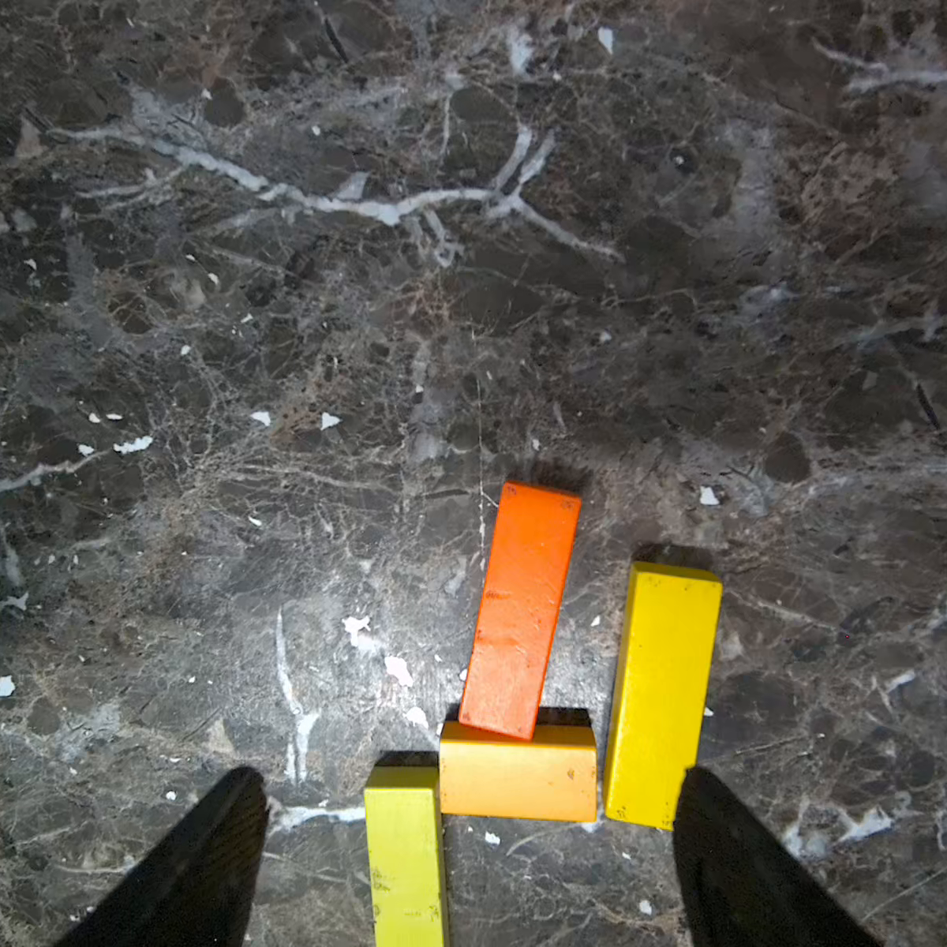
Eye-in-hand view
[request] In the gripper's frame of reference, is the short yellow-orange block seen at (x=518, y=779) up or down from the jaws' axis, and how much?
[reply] Down: 9.7 centimeters
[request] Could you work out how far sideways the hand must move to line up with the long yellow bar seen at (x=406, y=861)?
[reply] Left: 2.4 centimeters
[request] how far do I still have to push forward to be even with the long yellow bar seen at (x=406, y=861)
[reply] 6.4 centimeters
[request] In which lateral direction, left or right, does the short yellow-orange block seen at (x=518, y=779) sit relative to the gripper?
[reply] Right
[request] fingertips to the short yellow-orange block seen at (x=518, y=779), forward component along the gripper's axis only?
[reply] 7.2 centimeters
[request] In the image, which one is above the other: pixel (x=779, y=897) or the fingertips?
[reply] The fingertips
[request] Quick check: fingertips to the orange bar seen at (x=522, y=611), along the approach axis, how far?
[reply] 9.5 centimeters
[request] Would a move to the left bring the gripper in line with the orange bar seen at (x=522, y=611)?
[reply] No
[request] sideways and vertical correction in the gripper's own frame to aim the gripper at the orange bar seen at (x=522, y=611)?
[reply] Right: 2.0 centimeters and down: 4.0 centimeters
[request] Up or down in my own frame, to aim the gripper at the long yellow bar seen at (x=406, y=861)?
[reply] Down
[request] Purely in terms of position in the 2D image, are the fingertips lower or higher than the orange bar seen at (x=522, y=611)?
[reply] Lower
